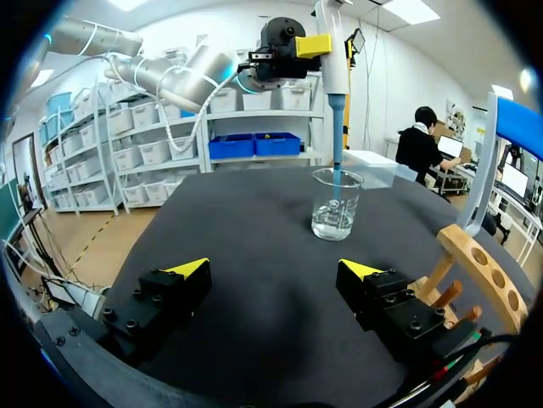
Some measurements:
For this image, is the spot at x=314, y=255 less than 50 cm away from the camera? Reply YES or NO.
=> YES.
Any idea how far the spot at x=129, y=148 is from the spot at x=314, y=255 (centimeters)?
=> 203.2 cm.
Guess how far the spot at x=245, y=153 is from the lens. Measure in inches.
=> 61.5 in.
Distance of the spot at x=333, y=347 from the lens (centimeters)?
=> 10.1 cm.
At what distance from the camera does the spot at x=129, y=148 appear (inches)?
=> 53.4 in.
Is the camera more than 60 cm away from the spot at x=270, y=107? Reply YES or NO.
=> YES.
